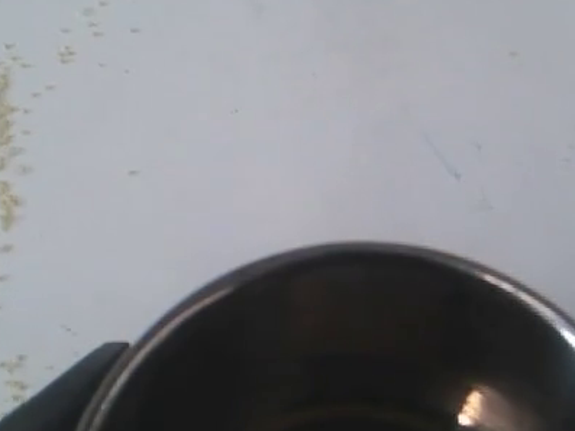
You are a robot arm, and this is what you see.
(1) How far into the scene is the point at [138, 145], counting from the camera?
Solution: 19.7 centimetres.
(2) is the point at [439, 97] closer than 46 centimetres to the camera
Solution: Yes.
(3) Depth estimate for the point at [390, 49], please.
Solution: 20.9 centimetres.
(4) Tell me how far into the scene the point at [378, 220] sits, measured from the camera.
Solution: 18.1 centimetres.
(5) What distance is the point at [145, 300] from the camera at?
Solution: 17.4 centimetres.
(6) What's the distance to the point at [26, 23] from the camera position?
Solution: 22.1 centimetres.
